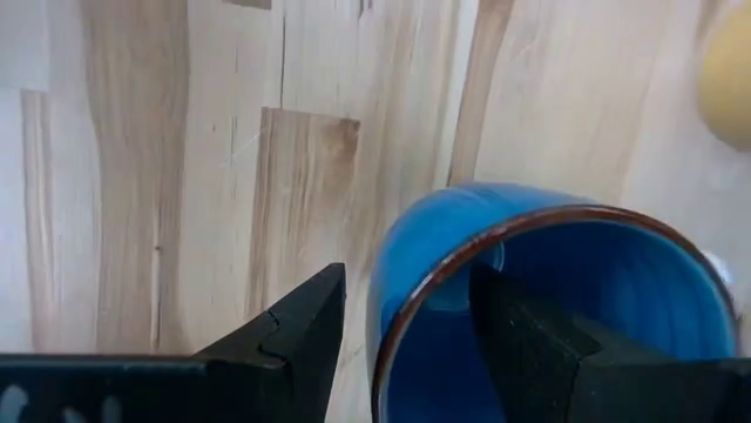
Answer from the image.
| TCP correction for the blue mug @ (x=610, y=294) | Right: 62 millimeters and down: 8 millimeters. |
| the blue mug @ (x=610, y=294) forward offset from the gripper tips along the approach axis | 6 millimeters. |
